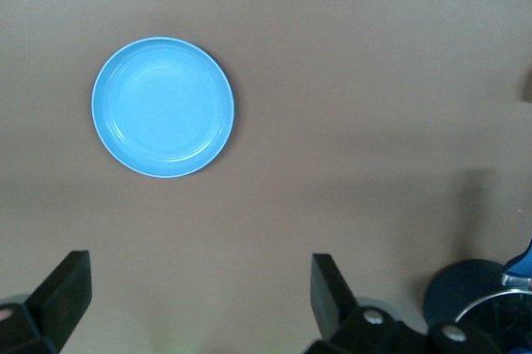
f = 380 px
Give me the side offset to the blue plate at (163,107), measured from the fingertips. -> From here, 81 millimetres left.
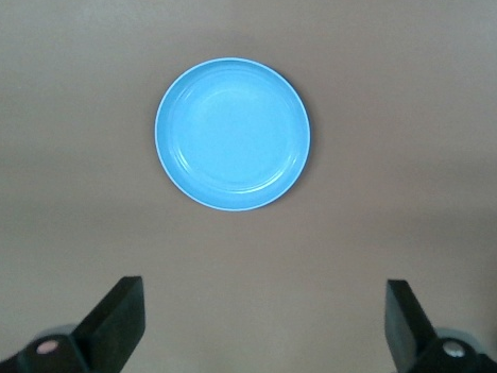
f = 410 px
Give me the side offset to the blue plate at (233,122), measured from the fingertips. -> From here, 68 millimetres left.
